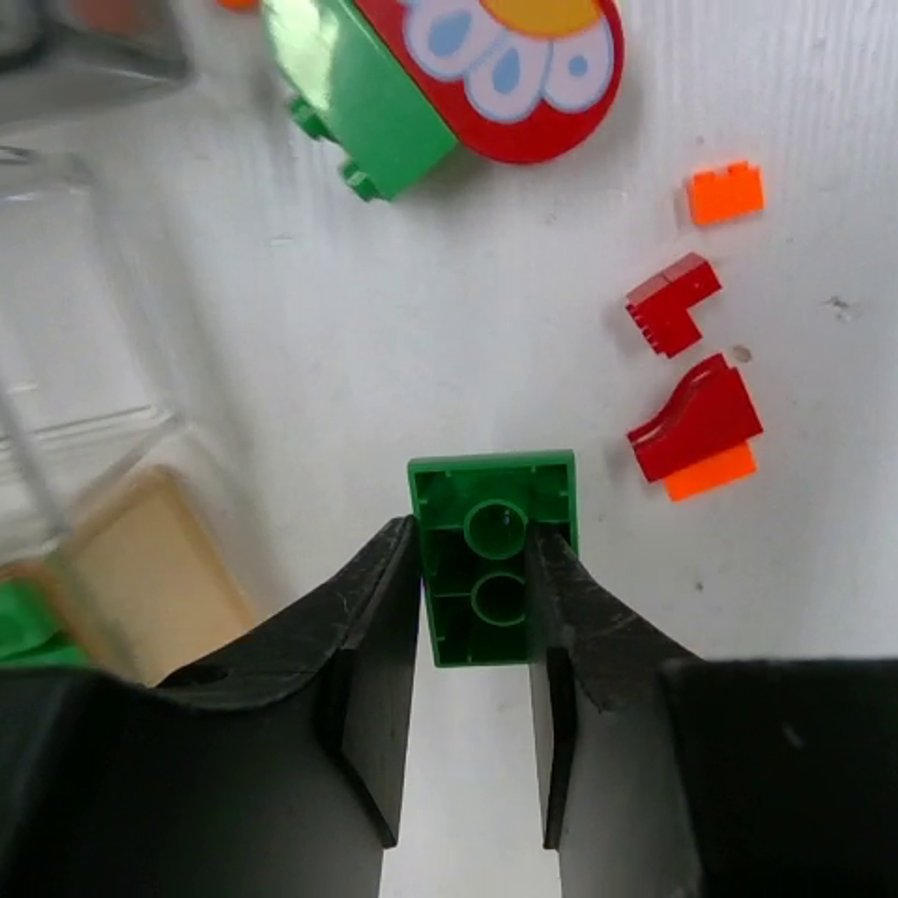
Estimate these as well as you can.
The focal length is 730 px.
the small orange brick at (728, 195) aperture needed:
1.1 cm
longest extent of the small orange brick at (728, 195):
1.7 cm
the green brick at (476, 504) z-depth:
14.3 cm
